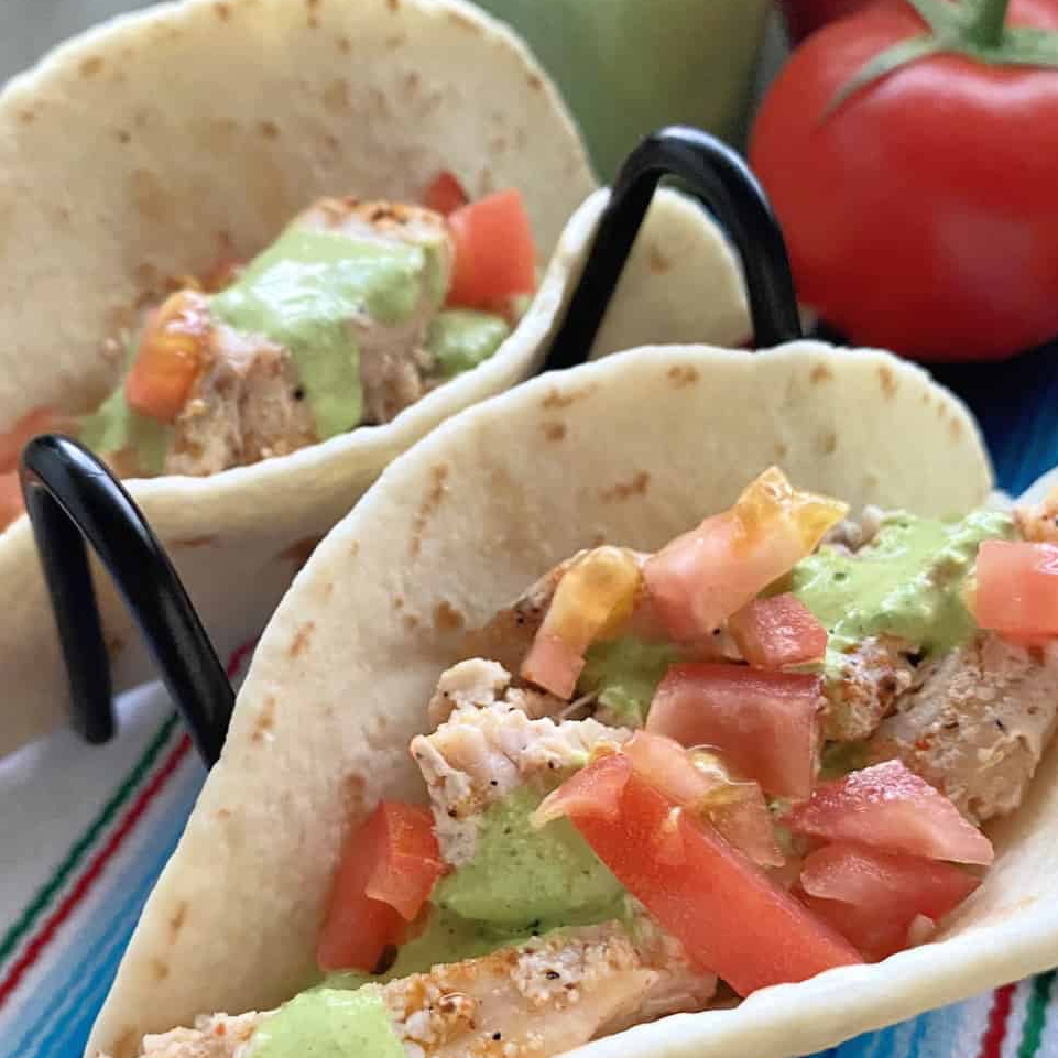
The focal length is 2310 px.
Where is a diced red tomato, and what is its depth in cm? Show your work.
Location: (699, 883)
Endpoints: (571, 777), (811, 975)
Apparent size = √((811 - 571)² + (975 - 777)²) = 311 px
True size ≈ 3.2 cm
Depth = focal length · true size / apparent size = 2310 · 3.2 / 311 = 23.8 cm
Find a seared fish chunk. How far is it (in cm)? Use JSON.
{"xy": [433, 1029], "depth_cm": 23.6}
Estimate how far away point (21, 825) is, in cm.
31.6
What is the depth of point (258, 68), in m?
0.341
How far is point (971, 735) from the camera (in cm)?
25.4
